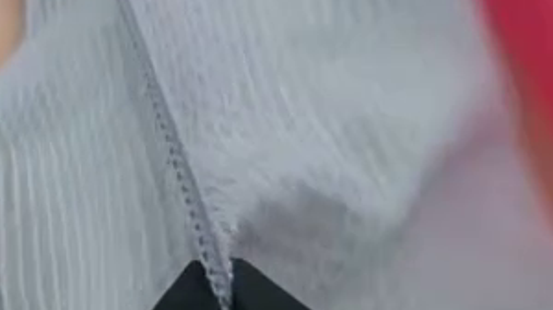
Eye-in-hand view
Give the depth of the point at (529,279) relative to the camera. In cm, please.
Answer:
Estimated at 20.5 cm.
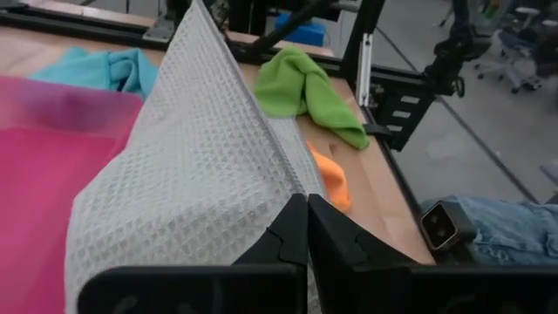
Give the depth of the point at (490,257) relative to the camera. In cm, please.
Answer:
Estimated at 59.8 cm.
